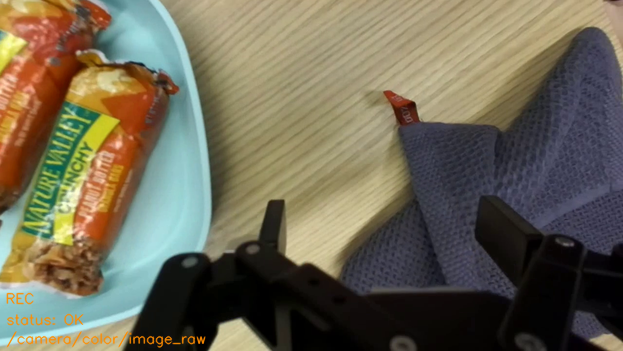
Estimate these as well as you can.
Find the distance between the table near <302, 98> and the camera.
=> 8.3 inches
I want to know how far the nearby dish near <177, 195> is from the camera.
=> 8.1 inches
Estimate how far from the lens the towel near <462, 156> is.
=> 7.9 inches
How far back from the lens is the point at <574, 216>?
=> 10.0 inches
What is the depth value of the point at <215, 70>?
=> 7.9 inches
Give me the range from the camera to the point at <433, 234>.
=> 7.5 inches
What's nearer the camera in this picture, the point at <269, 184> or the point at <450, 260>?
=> the point at <450, 260>
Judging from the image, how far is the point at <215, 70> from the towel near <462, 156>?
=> 5.8 inches
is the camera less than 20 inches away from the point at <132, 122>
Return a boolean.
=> true
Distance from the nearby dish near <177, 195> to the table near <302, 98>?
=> 3.6 inches
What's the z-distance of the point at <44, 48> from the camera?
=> 6.3 inches
